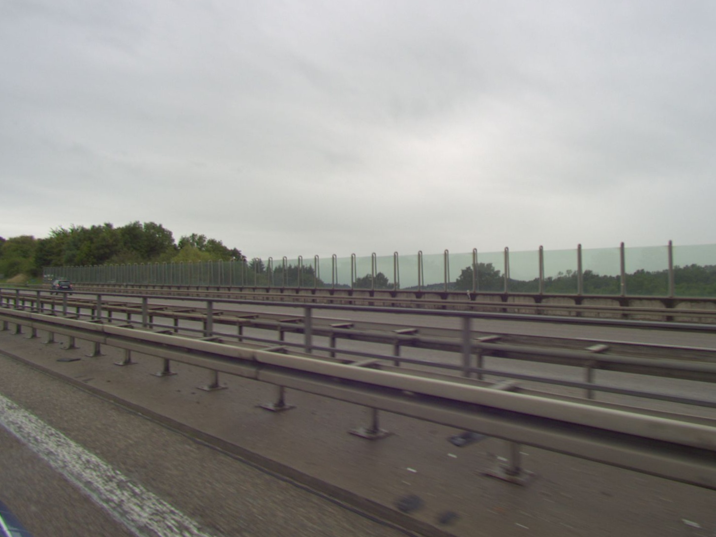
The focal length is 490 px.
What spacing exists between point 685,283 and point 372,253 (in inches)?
734

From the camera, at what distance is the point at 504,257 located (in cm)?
2656

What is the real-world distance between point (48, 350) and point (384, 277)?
24.6 meters

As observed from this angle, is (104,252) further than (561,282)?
Yes

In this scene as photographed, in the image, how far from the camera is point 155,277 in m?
57.5

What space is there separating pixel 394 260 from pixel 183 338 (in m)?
21.6

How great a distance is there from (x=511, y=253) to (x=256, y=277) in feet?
79.1

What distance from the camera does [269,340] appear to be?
39.9ft

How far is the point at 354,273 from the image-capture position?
35.1 metres

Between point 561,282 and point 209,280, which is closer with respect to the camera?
point 561,282

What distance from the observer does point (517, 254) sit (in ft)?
85.9

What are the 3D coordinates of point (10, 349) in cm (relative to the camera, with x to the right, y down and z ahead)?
(-675, 154, 994)

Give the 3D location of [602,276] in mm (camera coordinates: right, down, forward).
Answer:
(11751, 376, 23027)

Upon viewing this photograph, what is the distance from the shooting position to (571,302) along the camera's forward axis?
23.9 m

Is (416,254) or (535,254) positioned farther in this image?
(416,254)

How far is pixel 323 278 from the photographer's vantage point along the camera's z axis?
121 feet

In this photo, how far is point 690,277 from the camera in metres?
20.5

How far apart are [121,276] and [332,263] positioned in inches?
1574

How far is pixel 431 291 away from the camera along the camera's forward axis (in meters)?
30.0

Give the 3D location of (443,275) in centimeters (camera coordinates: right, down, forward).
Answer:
(521, 39, 2933)

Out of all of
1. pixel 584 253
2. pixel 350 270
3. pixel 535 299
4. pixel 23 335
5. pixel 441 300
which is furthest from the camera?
pixel 350 270

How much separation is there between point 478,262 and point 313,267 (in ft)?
47.7

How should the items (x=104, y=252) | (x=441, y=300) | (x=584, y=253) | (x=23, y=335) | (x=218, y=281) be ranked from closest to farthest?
(x=23, y=335), (x=584, y=253), (x=441, y=300), (x=218, y=281), (x=104, y=252)
